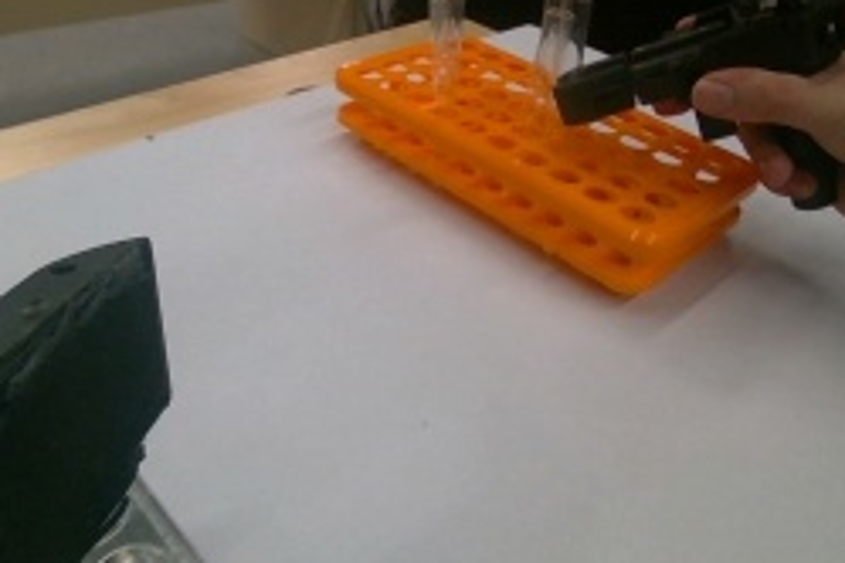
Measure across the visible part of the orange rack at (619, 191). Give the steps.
Physical size ≈ 25.1 cm
Edge pixels: (339, 68), (712, 240)
Apparent size = √((712 - 339)² + (240 - 68)²) = 411 px
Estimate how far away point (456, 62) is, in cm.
42.6
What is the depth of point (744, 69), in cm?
33.8
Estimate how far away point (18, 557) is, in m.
0.063
